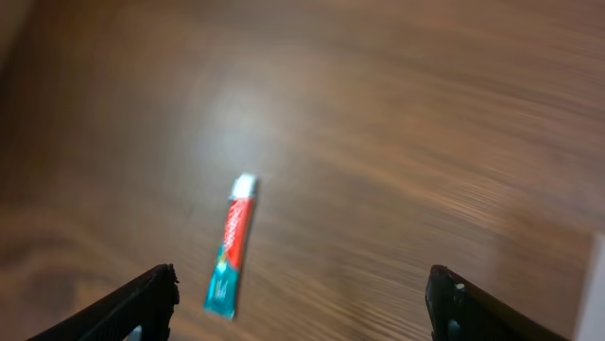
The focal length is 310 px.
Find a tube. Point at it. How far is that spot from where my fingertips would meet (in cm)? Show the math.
Where the fingertips would meet: at (299, 280), depth ≈ 9.5 cm
Tube: at (232, 248), depth ≈ 32.2 cm
Ahead = object depth − fingertip depth = 32.2 − 9.5 = 22.7 cm
Right of the fingertips ≈ -7.3 cm
Down from the fingertips ≈ 4.7 cm
Straight-line distance = √(ahead² + right² + down²) = √(22.7² + (-7.3)² + 4.7²) = 24.3 cm
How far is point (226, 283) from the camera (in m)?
0.318
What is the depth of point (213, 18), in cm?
35.4
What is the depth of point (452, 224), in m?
0.315
